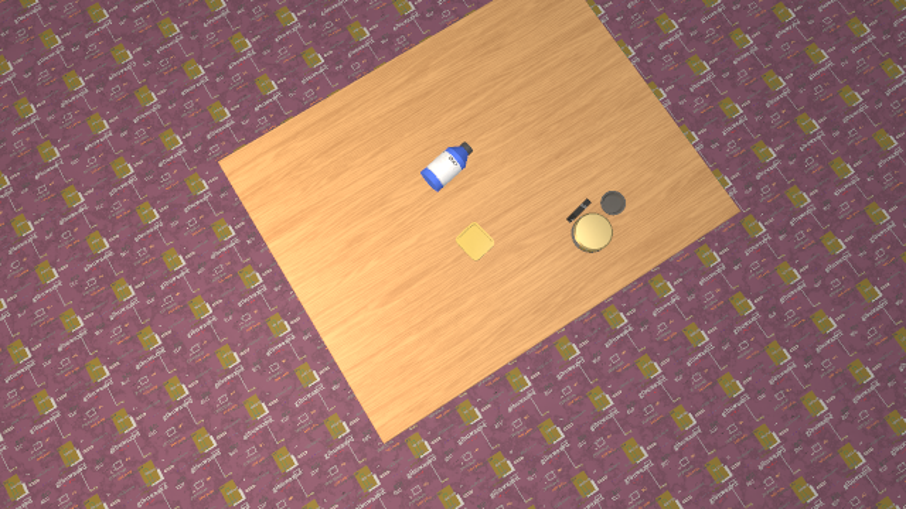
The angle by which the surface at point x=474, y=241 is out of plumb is 90 degrees.
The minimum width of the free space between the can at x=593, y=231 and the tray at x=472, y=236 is 6.8 in.
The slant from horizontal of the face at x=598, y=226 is 0 degrees.
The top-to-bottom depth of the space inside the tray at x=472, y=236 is 0.3 in.
